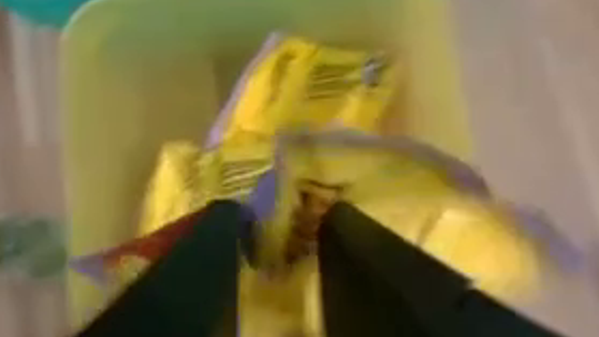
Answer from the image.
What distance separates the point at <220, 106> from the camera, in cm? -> approximately 27.8cm
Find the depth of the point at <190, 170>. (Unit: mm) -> approximately 264mm
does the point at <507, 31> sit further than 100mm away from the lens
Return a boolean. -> true
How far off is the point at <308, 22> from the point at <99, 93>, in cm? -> approximately 8.2cm
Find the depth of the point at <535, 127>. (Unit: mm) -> approximately 282mm
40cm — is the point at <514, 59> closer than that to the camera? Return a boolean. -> true
